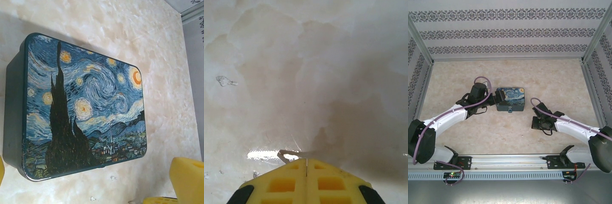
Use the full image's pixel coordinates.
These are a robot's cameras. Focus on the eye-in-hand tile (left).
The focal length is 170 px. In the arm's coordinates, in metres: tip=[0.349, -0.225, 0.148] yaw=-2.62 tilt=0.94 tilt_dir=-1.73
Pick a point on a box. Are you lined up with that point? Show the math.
Box: at (80, 106)
Spot straight below the gripper: (40, 157)
Error right in the image ≈ 0.039 m
Error up in the image ≈ 0.047 m
Image right, in the arm's axes = (cos(yaw), sin(yaw)) = (cos(-2.62), sin(-2.62)) = (-0.867, -0.498)
Image up, in the arm's axes = (-sin(yaw), cos(yaw)) = (0.498, -0.867)
Move = error right * image right + error up * image up = 0.039 * (-0.867, -0.498) + 0.047 * (0.498, -0.867) = (-0.010, -0.060) m
New position = tip + move = (0.349, -0.225) + (-0.010, -0.060) = (0.339, -0.285) m
Length of the move = sqrt((-0.010)^2 + (-0.060)^2) = 0.061 m
Lined up (within 0.02 m)? 0.061 >= 0.02, so no
